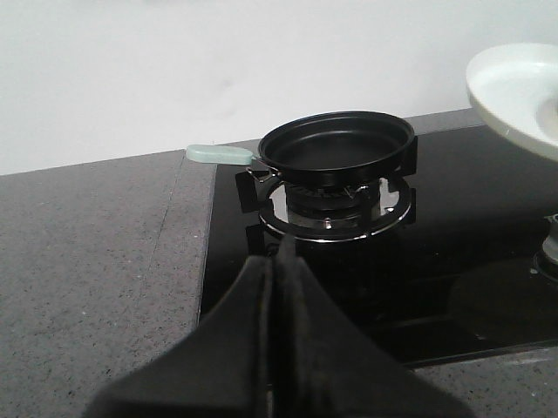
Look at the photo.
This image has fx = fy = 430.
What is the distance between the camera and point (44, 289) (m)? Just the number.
0.435
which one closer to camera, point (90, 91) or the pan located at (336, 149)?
pan located at (336, 149)
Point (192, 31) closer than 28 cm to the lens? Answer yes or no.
No
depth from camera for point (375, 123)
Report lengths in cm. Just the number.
51.2
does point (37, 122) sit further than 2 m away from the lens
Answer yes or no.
No
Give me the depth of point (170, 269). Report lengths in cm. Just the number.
44.0
